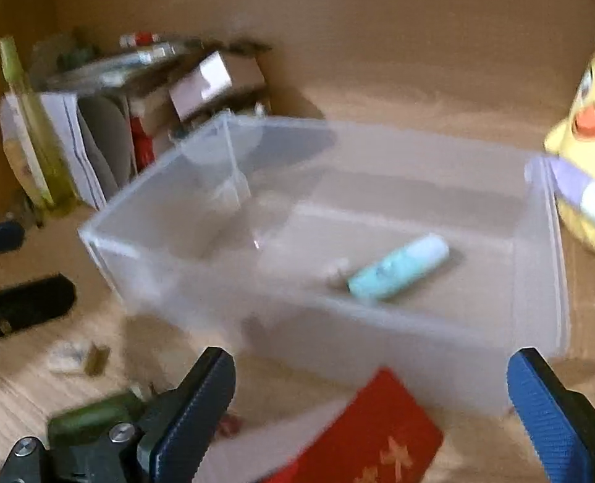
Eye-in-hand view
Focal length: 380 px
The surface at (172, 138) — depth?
I'd estimate 362 millimeters.
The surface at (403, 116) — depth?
I'd estimate 361 millimeters.
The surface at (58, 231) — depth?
I'd estimate 368 millimeters.
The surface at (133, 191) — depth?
I'd estimate 237 millimeters.
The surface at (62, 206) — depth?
I'd estimate 392 millimeters.
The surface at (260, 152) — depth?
I'd estimate 316 millimeters.
